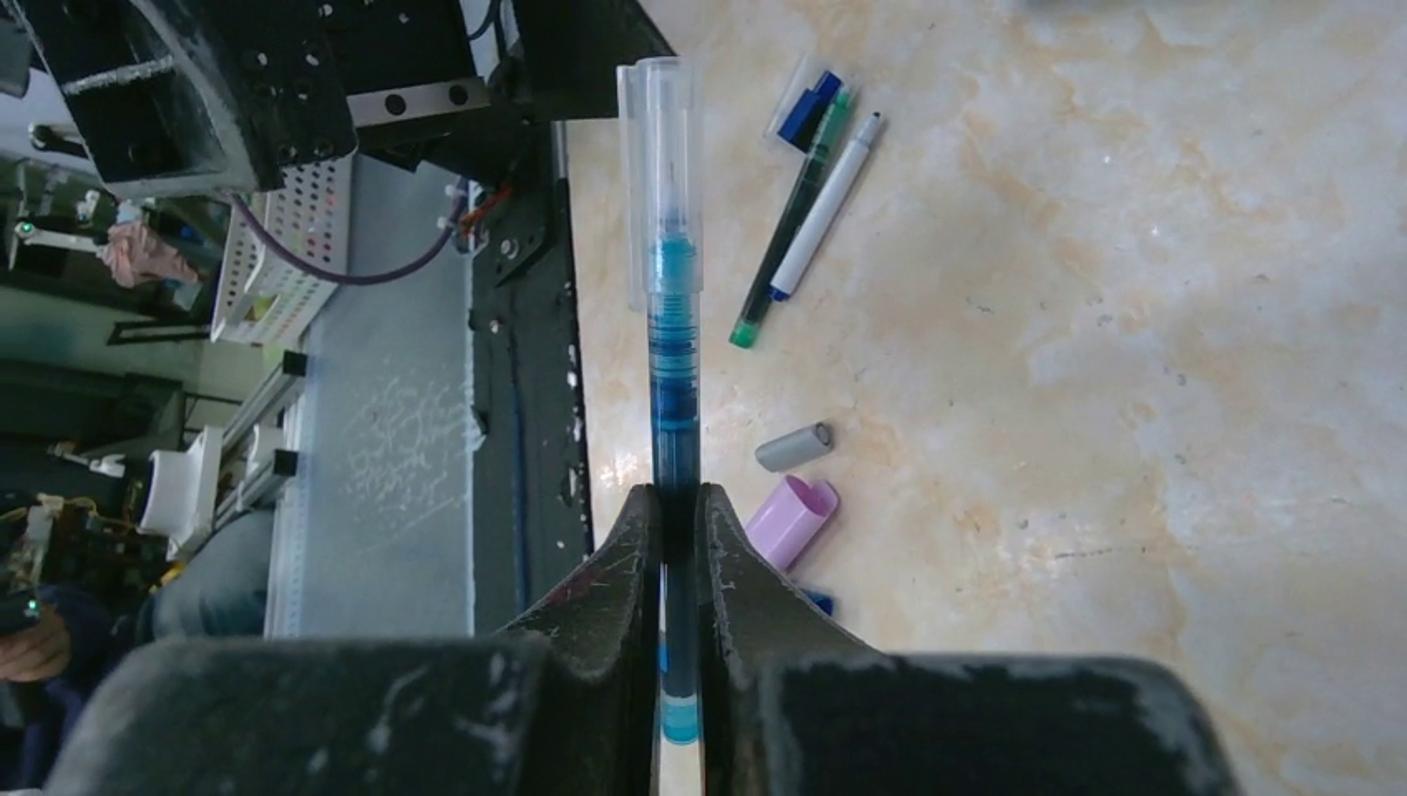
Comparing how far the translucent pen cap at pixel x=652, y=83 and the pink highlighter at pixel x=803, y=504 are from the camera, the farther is the pink highlighter.
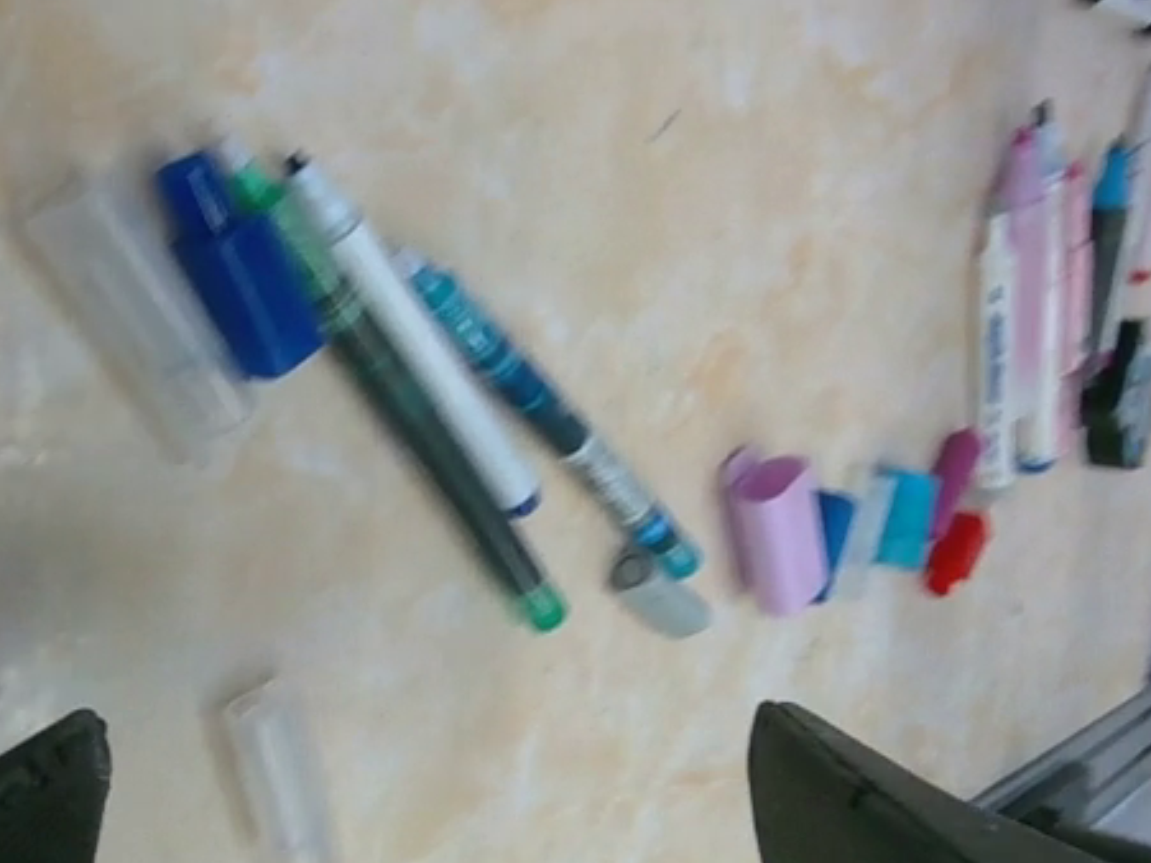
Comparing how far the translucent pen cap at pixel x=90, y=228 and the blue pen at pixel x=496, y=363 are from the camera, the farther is the blue pen.
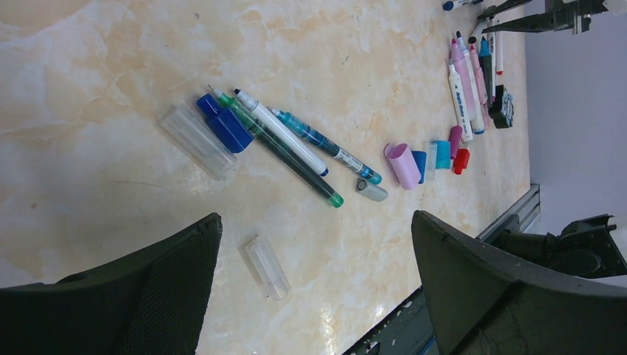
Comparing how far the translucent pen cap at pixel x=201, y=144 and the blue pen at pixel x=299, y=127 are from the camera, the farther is the blue pen.
